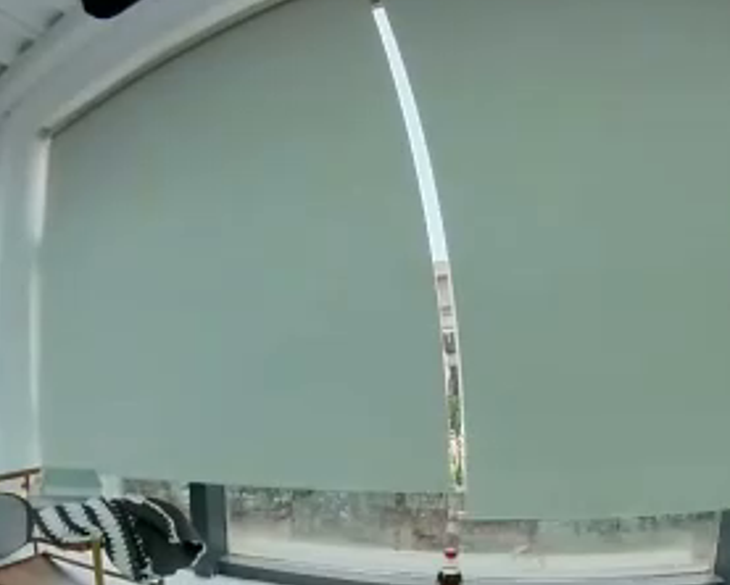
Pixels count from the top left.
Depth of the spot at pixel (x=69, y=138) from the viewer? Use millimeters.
Its depth is about 1763 millimeters.

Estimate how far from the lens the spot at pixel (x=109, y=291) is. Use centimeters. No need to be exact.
It's 145 centimeters away.

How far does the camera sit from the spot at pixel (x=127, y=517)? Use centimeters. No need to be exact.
Looks like 79 centimeters.

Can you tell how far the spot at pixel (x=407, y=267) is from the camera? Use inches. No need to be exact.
Maybe 48 inches.

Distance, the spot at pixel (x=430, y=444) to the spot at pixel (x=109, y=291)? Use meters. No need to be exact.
Roughly 1.37 meters in a straight line.

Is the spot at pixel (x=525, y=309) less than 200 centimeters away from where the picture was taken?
yes

